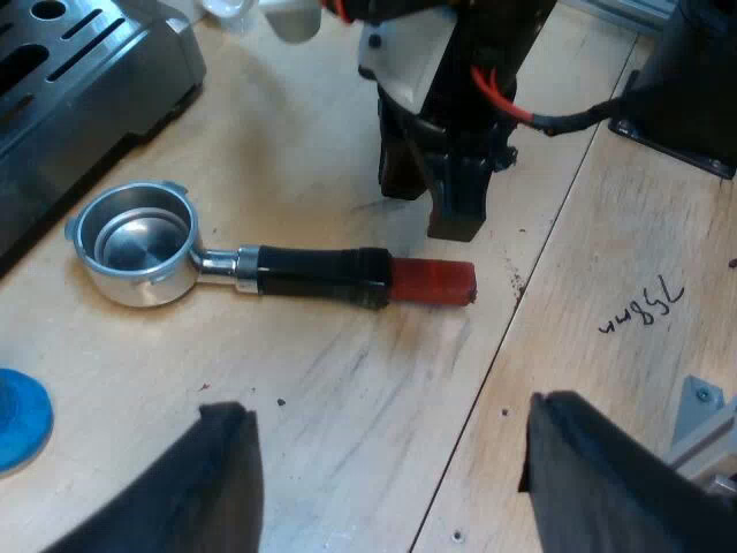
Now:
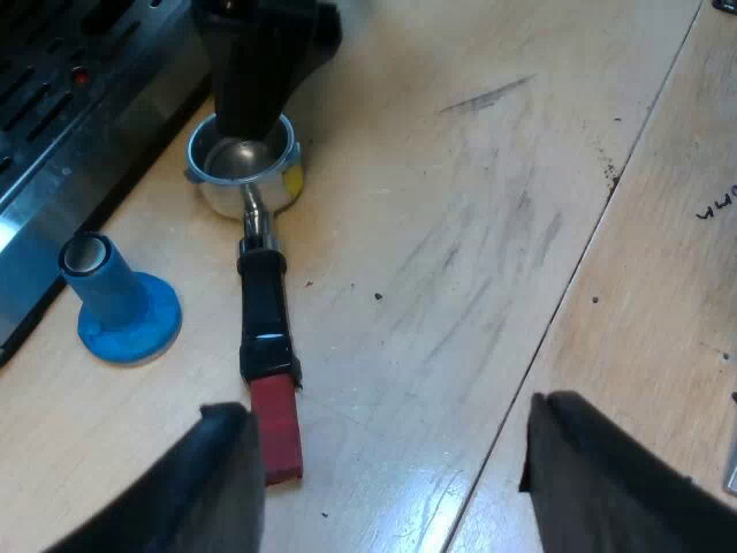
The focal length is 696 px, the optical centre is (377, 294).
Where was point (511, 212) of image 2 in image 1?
[422, 317]
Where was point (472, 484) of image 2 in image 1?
out of view
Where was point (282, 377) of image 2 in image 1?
hidden
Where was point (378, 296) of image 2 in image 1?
[281, 402]
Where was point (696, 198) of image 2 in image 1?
[597, 312]
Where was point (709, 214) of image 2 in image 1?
[611, 329]
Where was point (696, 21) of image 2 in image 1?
[594, 141]
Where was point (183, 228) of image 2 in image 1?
[63, 319]
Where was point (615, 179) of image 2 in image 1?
[521, 288]
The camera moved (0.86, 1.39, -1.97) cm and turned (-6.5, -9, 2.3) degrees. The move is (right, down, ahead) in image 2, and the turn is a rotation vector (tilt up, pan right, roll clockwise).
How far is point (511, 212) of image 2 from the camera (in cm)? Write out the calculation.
Match in image 1: (422, 317)
Lens distortion: small
With the camera's turn undone = (422, 317) rotated by (6.5, 9, -2.3) degrees = (534, 233)
Shift in x = 534 - 511 = 23 px
Pixels from centre = 534 - 377 = 157 px
Depth = (focal length × move right - pixels from centre × move ahead) / shift = (696 × 0.86 - 157 × (-1.97)) / 23 = (598.56 - (-309.29)) / 23 = 907.85 / 23 = 39.5 cm
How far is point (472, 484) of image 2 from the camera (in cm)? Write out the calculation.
Match in image 1: out of view, so can't triangulate
Depth by eye ≈ 32.8 cm
